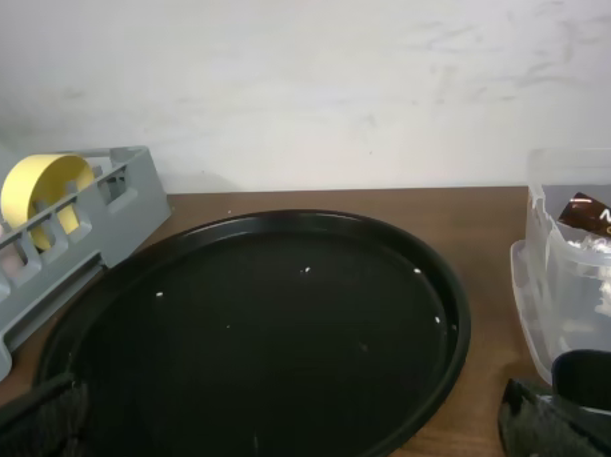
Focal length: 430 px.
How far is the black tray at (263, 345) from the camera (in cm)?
34.8
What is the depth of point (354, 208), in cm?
57.5
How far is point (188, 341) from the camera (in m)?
0.378
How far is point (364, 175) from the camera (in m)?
0.620
